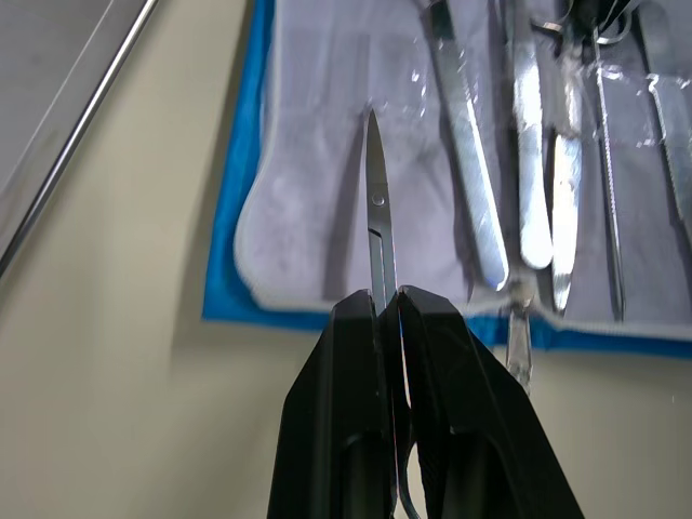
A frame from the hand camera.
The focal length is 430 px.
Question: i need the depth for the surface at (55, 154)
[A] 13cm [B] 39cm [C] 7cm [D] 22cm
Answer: A

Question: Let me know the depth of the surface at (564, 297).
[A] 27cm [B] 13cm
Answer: B

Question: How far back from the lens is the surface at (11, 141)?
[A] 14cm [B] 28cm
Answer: A

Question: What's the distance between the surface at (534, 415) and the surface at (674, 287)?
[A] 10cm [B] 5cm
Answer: A

